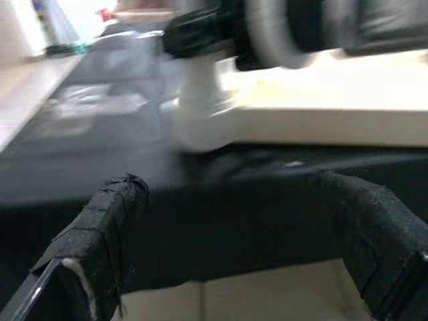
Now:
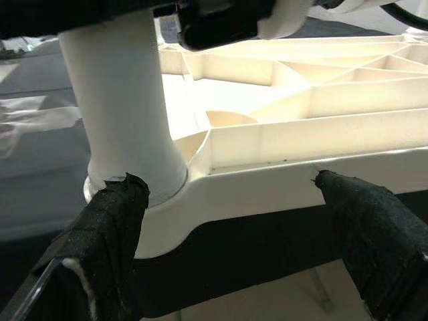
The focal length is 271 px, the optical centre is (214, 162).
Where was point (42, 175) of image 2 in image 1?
[115, 150]
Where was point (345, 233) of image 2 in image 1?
on the gripper
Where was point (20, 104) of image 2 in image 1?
[91, 90]
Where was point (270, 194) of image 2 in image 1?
hidden
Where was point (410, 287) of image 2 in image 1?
on the gripper
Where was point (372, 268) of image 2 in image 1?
on the gripper
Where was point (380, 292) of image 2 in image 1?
on the gripper
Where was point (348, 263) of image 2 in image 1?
on the gripper
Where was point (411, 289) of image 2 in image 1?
on the gripper
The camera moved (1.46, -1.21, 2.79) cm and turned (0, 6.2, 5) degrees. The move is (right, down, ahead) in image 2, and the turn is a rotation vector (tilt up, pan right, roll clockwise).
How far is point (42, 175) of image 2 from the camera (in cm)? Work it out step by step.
Match in image 1: (115, 150)
Lens distortion: small
With the camera's turn undone = (115, 150) rotated by (0, -6.2, -5) degrees = (80, 160)
Parallax in x = 80 - 42 = 38 px
Pixels from centre = 80 - 214 = -134 px
Depth = (focal length * move right - pixels from centre * move ahead) / parallax = (271 * 1.46 - (-134) * 2.79) / 38 = (395.66 - (-373.86)) / 38 = 769.52 / 38 = 20.3 cm
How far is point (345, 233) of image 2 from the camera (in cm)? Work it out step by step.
Match in image 1: it moves with the camera, so can't triangulate
Depth by eye: about 8.3 cm
